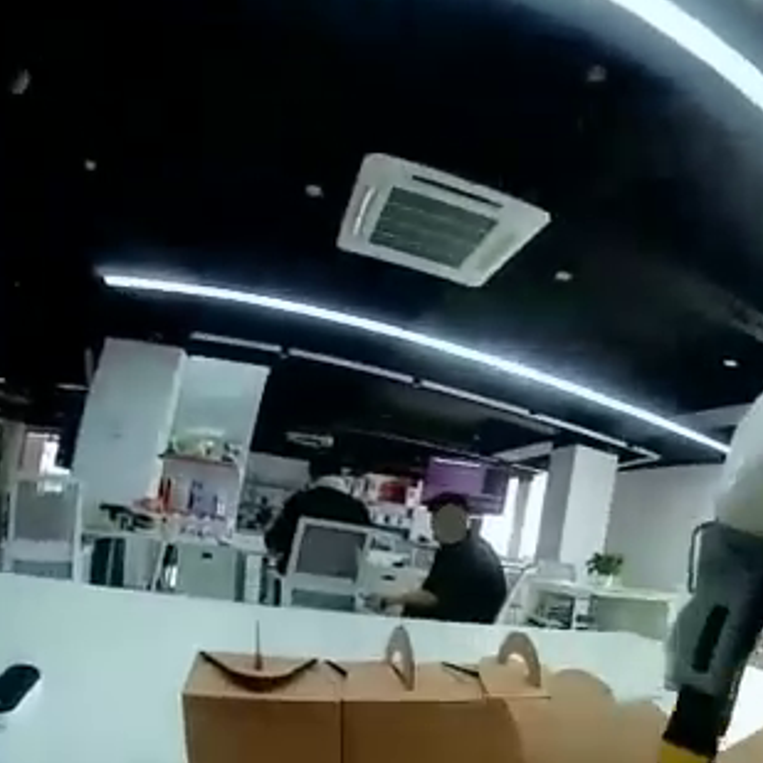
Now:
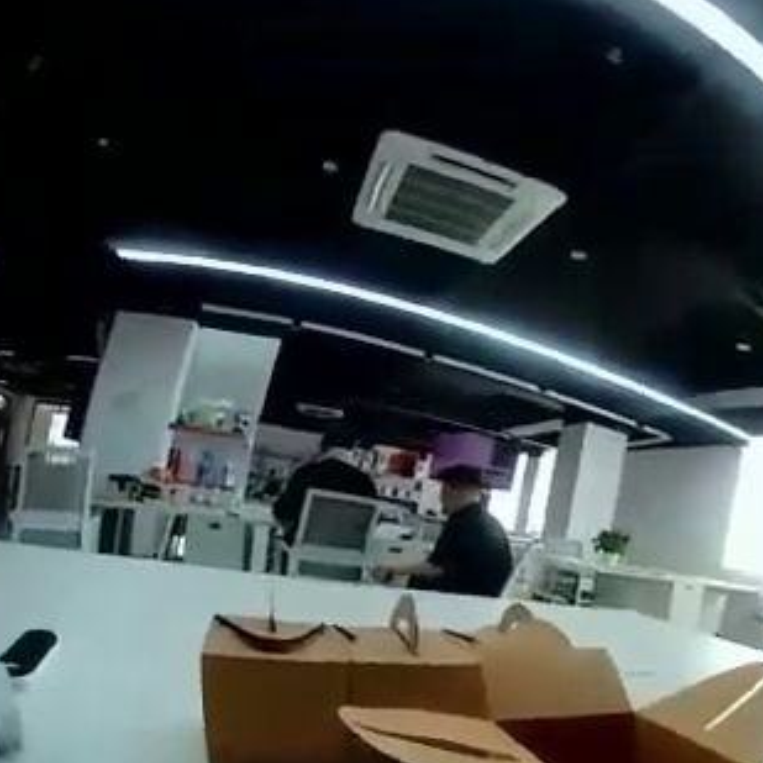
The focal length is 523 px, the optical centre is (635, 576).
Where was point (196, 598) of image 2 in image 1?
[180, 633]
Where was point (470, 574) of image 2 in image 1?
[465, 600]
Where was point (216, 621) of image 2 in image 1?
[200, 657]
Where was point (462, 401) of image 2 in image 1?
[452, 426]
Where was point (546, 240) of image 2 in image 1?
[531, 261]
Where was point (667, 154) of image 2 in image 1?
[651, 171]
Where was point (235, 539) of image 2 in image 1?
[227, 568]
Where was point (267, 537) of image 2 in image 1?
[260, 566]
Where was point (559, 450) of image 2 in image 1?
[549, 473]
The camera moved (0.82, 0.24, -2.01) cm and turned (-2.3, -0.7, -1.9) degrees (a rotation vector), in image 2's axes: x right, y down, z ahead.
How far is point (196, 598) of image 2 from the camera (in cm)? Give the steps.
In image 1: (180, 633)
Lens distortion: too large to triangulate
Depth ≈ 56.1 cm
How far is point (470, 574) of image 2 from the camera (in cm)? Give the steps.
In image 1: (465, 600)
Lens distortion: small
With the camera's turn undone = (465, 600) rotated by (2.3, 0.7, 1.9) degrees = (472, 573)
Parallax in x = 472 - 470 = 2 px, too small to triangulate
Depth ≈ 234.5 cm
